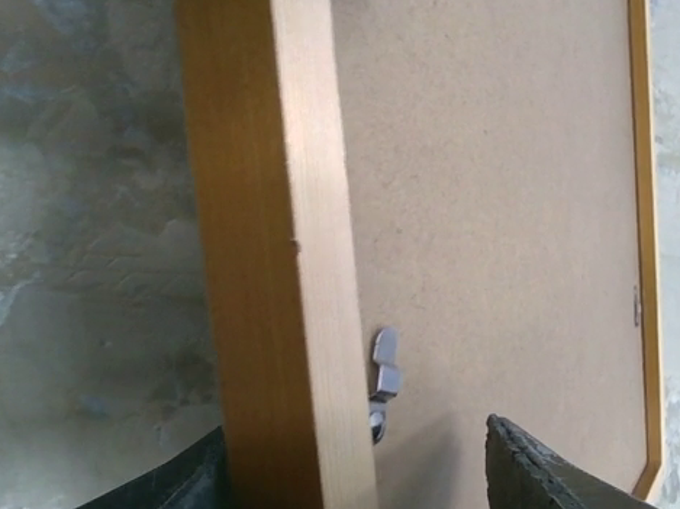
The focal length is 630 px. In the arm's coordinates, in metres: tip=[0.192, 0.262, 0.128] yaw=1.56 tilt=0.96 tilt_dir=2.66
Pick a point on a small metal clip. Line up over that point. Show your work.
Small metal clip: pixel (387, 387)
Going straight down, the gripper lands at: (220, 395)
Gap right in the picture ≈ 0.003 m
Gap up in the picture ≈ 0.011 m
Picture right, in the arm's axes = (cos(yaw), sin(yaw)) = (cos(1.56), sin(1.56)) = (0.011, 1.000)
Picture up, in the arm's axes = (-sin(yaw), cos(yaw)) = (-1.000, 0.011)
Move = gap right × picture right + gap up × picture up = 0.003 × (0.011, 1.000) + 0.011 × (-1.000, 0.011) = (-0.011, 0.003) m
Target = tip + move = (0.192, 0.262) + (-0.011, 0.003) = (0.181, 0.265) m
Length of the move = √((-0.011)² + 0.003²) = 0.011 m
Lined up to begin with (within 0.02 m)? 0.011 < 0.02, so yes
